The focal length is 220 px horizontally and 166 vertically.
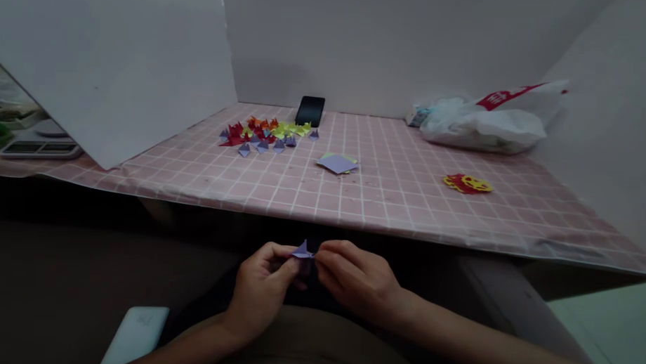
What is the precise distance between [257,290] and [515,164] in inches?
27.99

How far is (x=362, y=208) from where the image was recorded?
398 mm

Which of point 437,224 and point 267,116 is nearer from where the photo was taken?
point 437,224

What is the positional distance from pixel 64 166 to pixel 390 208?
61.8 centimetres

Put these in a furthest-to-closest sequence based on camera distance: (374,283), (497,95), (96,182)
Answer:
1. (497,95)
2. (96,182)
3. (374,283)

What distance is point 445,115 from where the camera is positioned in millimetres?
699

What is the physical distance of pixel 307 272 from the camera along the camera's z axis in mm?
273

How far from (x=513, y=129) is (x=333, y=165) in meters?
0.440

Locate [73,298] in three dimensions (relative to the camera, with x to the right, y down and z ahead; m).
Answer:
(-0.731, 0.455, 0.531)

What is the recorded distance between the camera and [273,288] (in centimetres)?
22.5

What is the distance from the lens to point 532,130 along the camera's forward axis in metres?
0.585

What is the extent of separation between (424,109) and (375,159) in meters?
0.353

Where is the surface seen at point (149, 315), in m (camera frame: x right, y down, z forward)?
(-0.321, 0.328, 0.356)

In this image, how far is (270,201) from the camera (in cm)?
37.5

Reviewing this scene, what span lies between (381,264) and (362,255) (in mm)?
23

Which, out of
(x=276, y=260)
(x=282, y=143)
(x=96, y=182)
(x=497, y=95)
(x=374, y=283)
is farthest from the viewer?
(x=497, y=95)

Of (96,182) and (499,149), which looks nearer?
(96,182)

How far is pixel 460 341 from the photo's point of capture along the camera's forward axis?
227mm

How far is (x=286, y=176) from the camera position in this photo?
1.445ft

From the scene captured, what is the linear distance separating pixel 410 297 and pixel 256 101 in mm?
906

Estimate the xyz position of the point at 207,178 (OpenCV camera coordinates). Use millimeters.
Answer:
(-226, -8, 400)

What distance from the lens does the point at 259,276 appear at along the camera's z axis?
0.235m

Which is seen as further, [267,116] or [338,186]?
[267,116]
